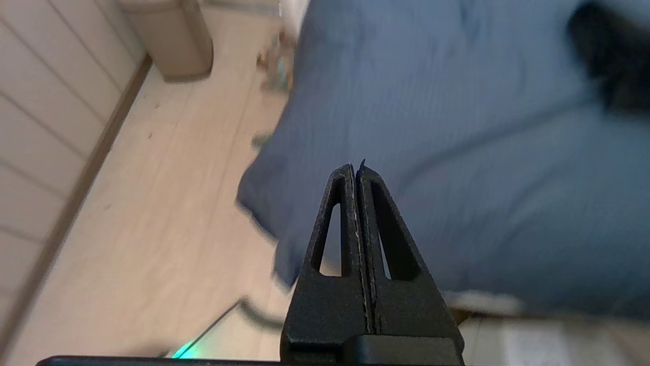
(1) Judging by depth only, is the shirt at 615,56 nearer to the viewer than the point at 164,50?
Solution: Yep.
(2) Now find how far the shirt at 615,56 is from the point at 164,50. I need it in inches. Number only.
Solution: 44.0
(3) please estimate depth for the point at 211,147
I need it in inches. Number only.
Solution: 43.0
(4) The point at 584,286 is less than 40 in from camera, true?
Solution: Yep.
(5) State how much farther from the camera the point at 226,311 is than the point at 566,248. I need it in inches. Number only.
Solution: 21.7
